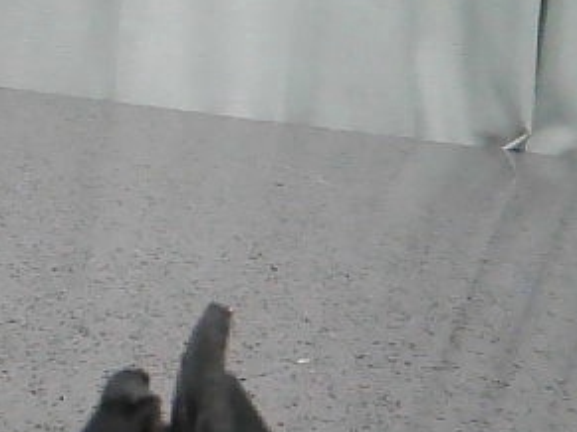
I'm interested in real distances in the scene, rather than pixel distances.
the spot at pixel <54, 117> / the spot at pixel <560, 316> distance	15.2 inches
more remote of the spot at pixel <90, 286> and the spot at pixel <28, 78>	the spot at pixel <28, 78>
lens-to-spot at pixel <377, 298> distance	18.3 inches
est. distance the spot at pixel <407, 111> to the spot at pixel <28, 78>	12.1 inches
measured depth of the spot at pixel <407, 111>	31.8 inches
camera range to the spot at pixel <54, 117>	27.3 inches
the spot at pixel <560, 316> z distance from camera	18.9 inches
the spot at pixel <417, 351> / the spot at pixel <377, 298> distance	2.2 inches
